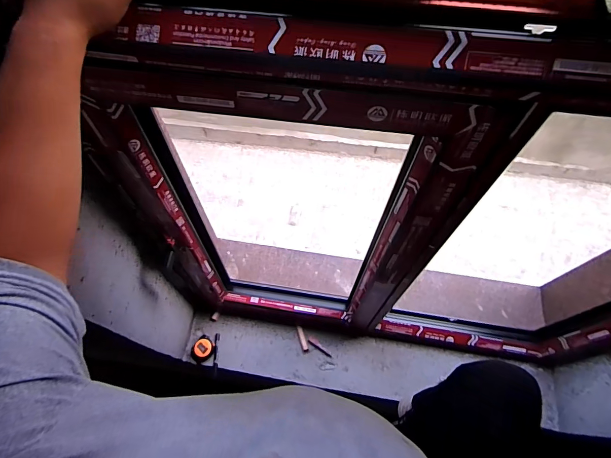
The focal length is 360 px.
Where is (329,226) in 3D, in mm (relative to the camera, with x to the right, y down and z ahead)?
(180, -22, 2832)

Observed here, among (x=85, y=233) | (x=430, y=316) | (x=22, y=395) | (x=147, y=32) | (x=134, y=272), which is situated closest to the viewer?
(x=22, y=395)

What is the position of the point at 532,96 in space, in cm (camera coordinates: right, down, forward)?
(21.6, -12.7, 35.9)

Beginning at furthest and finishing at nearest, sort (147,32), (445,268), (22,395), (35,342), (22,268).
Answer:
(445,268) > (147,32) > (22,268) > (35,342) > (22,395)

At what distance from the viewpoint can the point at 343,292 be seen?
1317 millimetres

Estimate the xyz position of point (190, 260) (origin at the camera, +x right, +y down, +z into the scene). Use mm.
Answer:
(-281, 76, 862)

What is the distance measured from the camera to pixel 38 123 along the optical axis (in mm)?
322

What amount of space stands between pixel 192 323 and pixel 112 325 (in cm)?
51.8

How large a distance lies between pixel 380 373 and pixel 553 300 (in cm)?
61.7

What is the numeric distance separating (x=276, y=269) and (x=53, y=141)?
1.042 metres

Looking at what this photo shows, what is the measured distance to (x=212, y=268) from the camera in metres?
0.979

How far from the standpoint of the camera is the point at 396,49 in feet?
1.159

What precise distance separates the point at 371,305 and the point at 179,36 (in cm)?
76.6

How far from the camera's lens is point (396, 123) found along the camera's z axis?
412mm

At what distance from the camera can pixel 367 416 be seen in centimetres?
50.9

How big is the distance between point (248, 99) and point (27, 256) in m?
0.281

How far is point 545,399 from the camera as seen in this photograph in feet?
3.891

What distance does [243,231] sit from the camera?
283.4cm

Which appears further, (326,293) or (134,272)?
(326,293)

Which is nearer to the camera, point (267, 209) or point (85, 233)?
point (85, 233)

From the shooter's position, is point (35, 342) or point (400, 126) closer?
point (35, 342)

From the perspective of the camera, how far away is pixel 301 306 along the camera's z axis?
118.0 cm

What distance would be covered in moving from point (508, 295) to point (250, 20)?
1.318 meters
